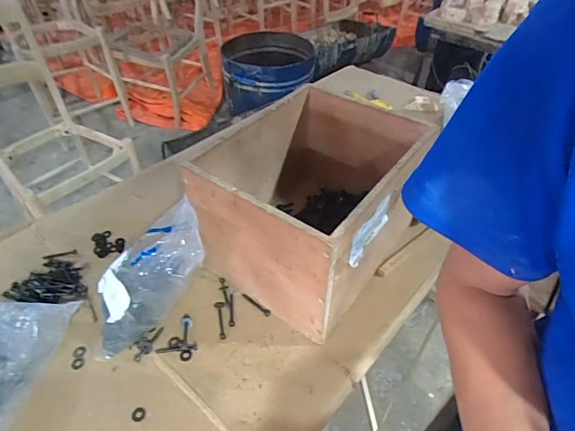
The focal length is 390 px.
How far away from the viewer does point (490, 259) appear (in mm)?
273

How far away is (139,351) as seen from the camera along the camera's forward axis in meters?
0.60

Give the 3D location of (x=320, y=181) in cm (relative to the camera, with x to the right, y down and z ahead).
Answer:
(7.3, -7.4, 85.5)

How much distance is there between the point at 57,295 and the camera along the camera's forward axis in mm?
667

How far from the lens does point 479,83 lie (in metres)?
0.20

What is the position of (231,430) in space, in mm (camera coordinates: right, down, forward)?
(-75, 287, 519)

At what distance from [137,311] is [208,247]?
0.508ft

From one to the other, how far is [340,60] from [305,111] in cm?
220.8

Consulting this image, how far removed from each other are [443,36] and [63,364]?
1.72m

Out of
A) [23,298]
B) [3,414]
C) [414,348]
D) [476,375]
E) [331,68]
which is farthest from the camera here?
[331,68]

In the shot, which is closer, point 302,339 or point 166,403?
point 166,403

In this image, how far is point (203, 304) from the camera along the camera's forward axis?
666mm

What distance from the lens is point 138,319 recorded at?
1.904ft

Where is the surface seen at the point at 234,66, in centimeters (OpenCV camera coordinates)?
(-33.5, -93.7, 245.0)

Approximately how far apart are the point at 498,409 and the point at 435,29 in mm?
1704

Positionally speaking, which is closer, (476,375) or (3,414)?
(476,375)

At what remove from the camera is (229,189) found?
20.44 inches

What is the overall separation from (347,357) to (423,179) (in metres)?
0.41

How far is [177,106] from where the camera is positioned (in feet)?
8.76

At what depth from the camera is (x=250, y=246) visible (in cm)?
57.4

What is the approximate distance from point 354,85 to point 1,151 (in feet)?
5.35

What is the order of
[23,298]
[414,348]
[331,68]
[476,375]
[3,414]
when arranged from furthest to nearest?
[331,68] → [414,348] → [23,298] → [3,414] → [476,375]

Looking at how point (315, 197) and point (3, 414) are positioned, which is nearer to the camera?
point (3, 414)
